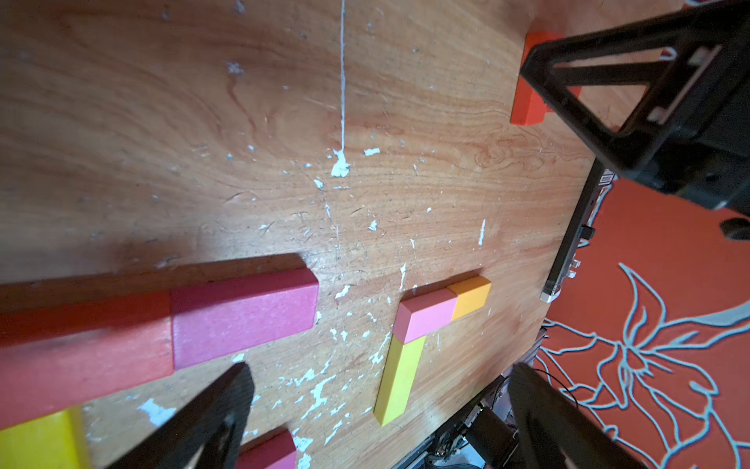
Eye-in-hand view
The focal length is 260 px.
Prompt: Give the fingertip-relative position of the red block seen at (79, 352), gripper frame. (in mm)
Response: 97 mm to the left, 16 mm up, 4 mm back

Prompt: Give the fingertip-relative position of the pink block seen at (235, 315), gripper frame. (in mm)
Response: 62 mm to the left, 6 mm up, 22 mm forward

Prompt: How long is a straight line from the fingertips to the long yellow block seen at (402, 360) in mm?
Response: 136 mm

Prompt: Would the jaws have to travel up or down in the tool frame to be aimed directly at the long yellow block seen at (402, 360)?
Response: down

